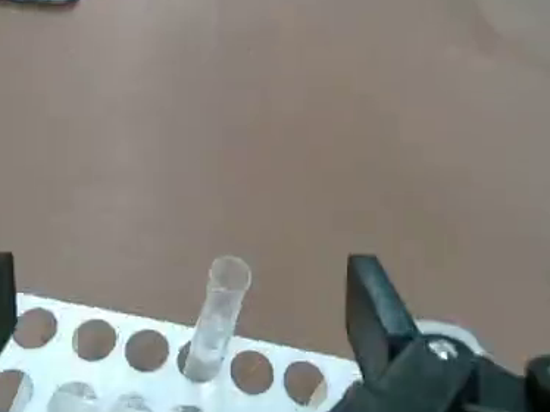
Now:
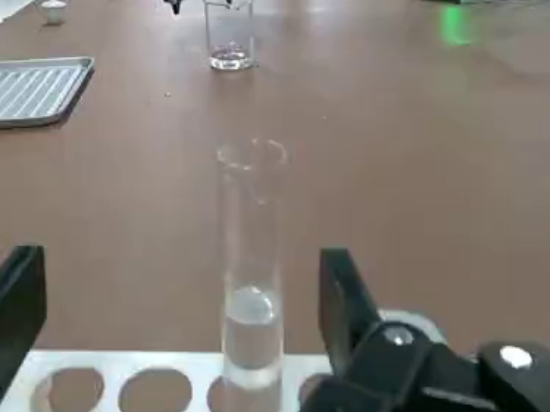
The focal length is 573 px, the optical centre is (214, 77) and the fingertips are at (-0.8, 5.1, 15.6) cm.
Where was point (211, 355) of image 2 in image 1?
[185, 327]
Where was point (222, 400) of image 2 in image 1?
[186, 360]
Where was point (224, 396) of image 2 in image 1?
[187, 358]
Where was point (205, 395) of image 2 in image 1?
[176, 356]
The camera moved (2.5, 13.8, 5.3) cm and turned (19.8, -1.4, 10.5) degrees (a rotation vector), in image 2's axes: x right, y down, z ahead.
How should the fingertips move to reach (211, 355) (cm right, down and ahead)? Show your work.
In image 1: (185, 327)
Lens distortion: small
Without the rotation = (185, 327) rotated by (-19.8, 1.4, -10.5) degrees = (273, 617)
Disparity in y = 617 - 355 = 262 px
Pixels from centre = 617 - 77 = 540 px
Depth = (focal length * move down - pixels from centre * move ahead) / disparity = (573 * 13.8 - 540 * 5.3) / 262 = (7907.4 - 2862) / 262 = 5045.4 / 262 = 19.3 cm
Right of the camera = (x - centre x) * depth / focal length = (211 - 214) * 19.3 / 573 = -0.1 cm
Down from the camera = (y - centre y) * depth / focal length = (355 - 77) * 19.3 / 573 = 9.4 cm
Offset = (right, down, depth) - fingertips = (-0.1, 9.4, 19.3) - (-0.8, 5.1, 15.6) = (0.7, 4.3, 3.7) cm
Between the fingers? no
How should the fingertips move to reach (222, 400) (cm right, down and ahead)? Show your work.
In image 1: (186, 360)
Lens distortion: small
Without the rotation = (186, 360) rotated by (-19.8, 1.4, -10.5) degrees = (283, 670)
Disparity in y = 670 - 400 = 270 px
Pixels from centre = 670 - 77 = 593 px
Depth = (focal length * move down - pixels from centre * move ahead) / disparity = (573 * 13.8 - 593 * 5.3) / 270 = (7907.4 - 3142.9) / 270 = 4764.5 / 270 = 17.6 cm
Right of the camera = (x - centre x) * depth / focal length = (222 - 214) * 17.6 / 573 = 0.2 cm
Down from the camera = (y - centre y) * depth / focal length = (400 - 77) * 17.6 / 573 = 9.9 cm
Offset = (right, down, depth) - fingertips = (0.2, 9.9, 17.6) - (-0.8, 5.1, 15.6) = (1.0, 4.8, 2.0) cm
Between the fingers? no
